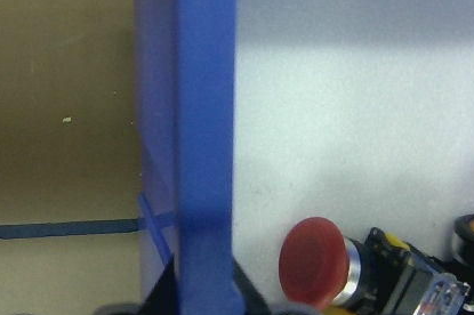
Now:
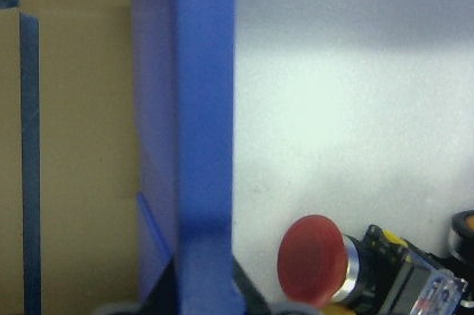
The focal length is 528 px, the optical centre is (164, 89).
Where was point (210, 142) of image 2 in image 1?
moved
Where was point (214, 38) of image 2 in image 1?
moved
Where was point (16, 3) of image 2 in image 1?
out of view
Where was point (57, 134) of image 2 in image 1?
out of view
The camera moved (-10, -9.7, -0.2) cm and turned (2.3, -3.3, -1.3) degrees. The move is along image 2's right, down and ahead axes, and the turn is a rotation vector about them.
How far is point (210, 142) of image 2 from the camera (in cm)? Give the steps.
Match in image 1: it moved, so can't triangulate
Estimated depth ≈ 9.1 cm
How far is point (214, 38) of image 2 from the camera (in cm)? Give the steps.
Match in image 1: it moved, so can't triangulate
Estimated depth ≈ 8.8 cm
